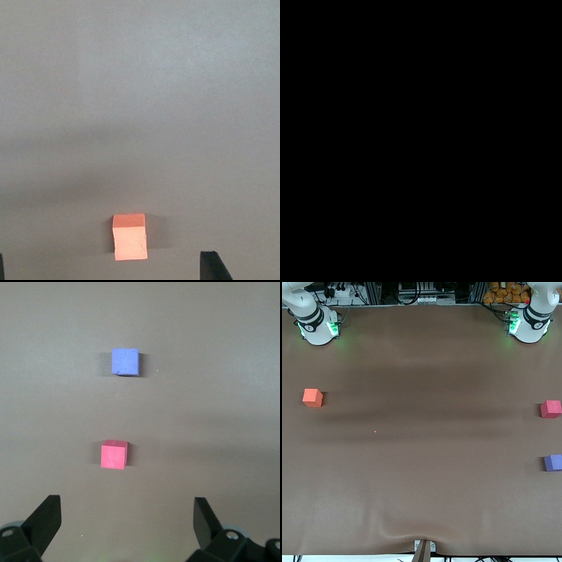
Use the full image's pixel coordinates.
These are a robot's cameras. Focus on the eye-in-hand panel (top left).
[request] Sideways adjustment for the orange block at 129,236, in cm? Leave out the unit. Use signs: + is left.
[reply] -2.4
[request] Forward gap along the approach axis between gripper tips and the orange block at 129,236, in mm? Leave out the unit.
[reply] 408
